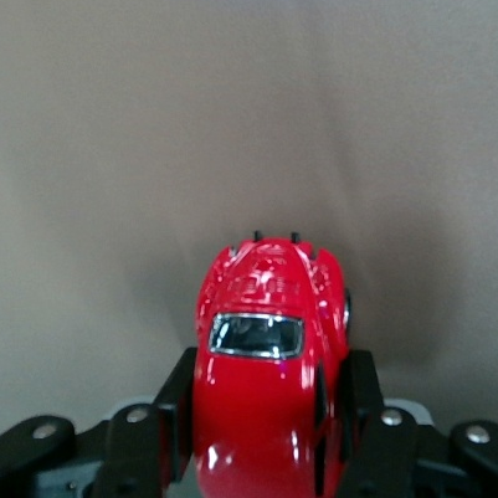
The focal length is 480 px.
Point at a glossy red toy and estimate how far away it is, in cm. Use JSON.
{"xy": [272, 308], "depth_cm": 12.8}
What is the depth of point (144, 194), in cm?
15.7
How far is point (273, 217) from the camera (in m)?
0.151
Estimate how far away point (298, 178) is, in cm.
14.7
